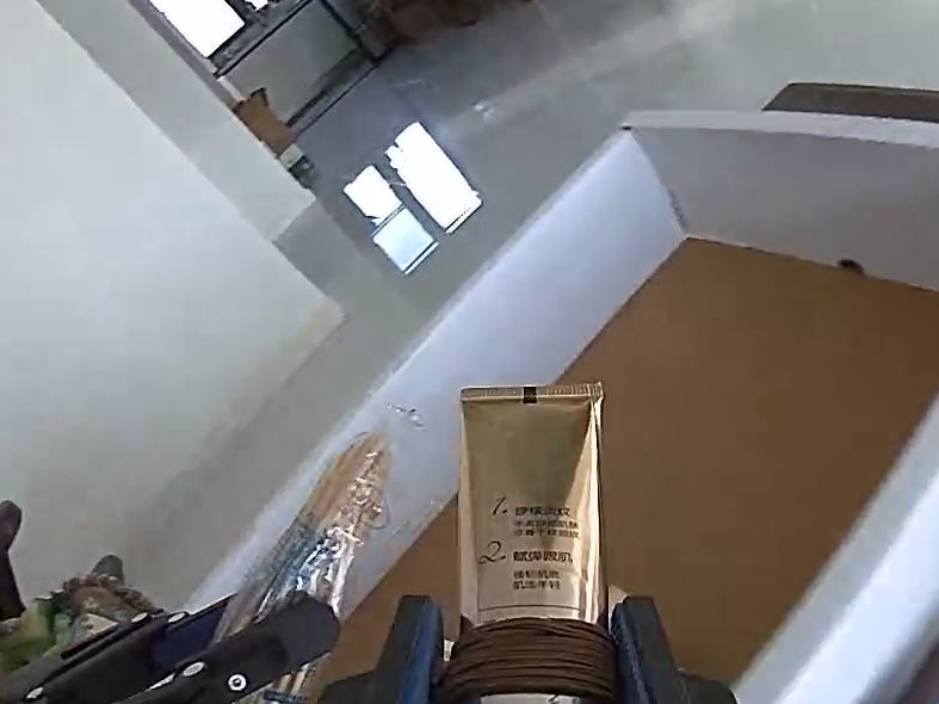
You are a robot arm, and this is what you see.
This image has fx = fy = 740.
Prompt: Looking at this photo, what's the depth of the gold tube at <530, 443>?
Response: Roughly 13.2 centimetres.

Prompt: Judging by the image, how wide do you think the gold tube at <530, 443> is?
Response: Somewhere near 2.4 centimetres.

